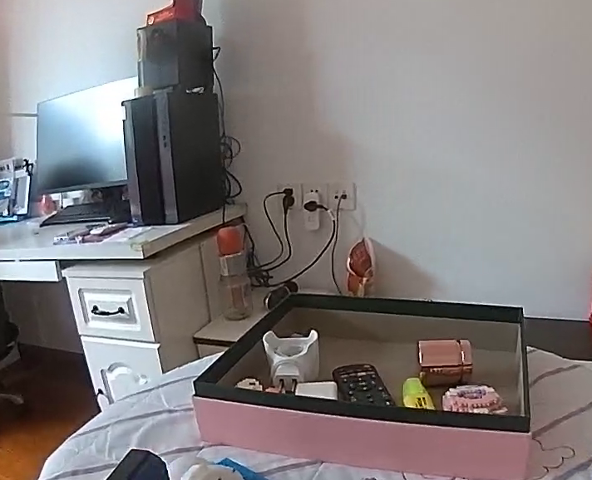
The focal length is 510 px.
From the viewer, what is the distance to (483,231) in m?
1.42

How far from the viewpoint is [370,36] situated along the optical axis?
4.689ft

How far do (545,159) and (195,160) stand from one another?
3.261 ft

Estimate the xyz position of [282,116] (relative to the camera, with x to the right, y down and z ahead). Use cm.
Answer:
(-5.0, -38.7, 158.0)

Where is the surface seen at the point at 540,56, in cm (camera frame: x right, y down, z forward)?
(65.5, -54.1, 125.9)

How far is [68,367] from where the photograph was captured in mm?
2194

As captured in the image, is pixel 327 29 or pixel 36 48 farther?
pixel 36 48

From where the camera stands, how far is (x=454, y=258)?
147.0cm

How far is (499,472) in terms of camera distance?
0.33 metres

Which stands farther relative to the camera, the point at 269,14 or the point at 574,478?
the point at 269,14

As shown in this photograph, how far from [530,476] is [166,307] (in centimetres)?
109.1

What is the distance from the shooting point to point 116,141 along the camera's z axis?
1.64 m

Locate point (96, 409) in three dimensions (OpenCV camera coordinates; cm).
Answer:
(-80.2, 62.8, 182.2)

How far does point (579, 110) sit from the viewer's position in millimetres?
1248

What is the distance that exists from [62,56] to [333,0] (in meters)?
1.16

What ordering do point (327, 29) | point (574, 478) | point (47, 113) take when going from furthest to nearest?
point (47, 113) → point (327, 29) → point (574, 478)

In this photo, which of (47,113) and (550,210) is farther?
(47,113)

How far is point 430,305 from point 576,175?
3.254 ft

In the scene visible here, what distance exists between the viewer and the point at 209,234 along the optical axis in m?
1.49

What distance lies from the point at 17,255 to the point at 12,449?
2.490 feet

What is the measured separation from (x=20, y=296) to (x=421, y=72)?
2068 mm

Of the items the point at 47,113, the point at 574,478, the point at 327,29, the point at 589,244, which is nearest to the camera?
the point at 574,478

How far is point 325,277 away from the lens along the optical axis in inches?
63.93
